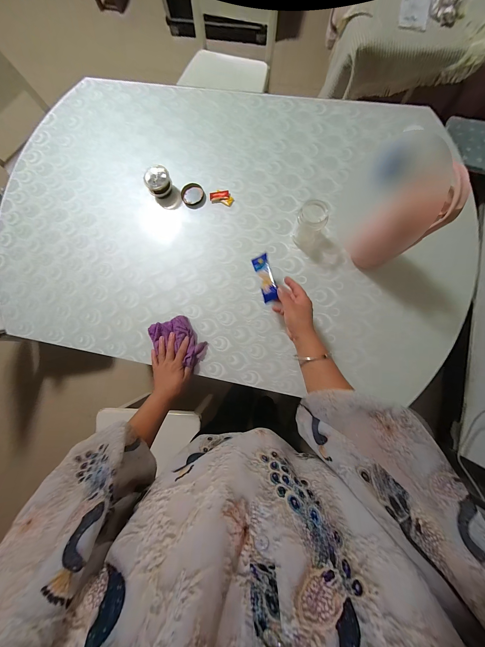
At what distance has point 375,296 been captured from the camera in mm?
576

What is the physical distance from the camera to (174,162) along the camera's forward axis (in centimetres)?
64.5

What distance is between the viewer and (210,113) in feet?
2.14

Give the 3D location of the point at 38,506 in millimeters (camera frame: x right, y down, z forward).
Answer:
(-232, 205, 257)

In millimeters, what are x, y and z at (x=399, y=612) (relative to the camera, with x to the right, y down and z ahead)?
(109, 200, 171)

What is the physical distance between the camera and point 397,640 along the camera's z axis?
0.507ft

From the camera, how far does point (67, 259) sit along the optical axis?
635 mm

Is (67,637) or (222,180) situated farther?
(222,180)

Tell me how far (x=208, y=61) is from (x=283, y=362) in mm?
1472

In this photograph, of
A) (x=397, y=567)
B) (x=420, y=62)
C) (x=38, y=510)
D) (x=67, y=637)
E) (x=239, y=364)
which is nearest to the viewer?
(x=67, y=637)

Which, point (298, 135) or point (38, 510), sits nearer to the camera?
point (38, 510)

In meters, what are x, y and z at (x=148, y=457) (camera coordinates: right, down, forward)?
(-0.161, 0.224, 0.385)

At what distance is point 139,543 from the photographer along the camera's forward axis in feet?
0.67

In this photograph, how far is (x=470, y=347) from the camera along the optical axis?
113.8 centimetres

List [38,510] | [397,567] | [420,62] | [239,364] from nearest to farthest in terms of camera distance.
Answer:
1. [397,567]
2. [38,510]
3. [239,364]
4. [420,62]

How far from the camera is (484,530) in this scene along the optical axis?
0.844 feet

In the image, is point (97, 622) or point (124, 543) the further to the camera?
point (124, 543)

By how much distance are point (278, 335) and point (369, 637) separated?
461mm

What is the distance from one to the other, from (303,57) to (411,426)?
8.983ft

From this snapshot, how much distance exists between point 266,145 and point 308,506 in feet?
2.62

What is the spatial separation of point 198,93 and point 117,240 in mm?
533

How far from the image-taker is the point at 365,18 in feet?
3.04

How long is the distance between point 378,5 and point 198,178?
1131 millimetres
